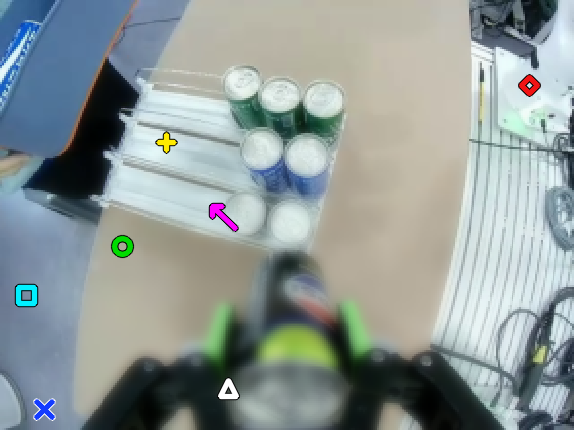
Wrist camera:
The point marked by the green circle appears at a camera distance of 0.50 m.
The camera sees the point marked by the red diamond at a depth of 0.53 m.
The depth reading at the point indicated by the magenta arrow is 0.50 m.
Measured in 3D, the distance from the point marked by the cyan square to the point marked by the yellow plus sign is 1.72 m.
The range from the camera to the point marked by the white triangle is 0.11 m.
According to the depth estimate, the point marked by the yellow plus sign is 0.52 m from the camera.
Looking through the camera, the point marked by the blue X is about 1.32 m away.
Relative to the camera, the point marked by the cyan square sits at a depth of 1.43 m.
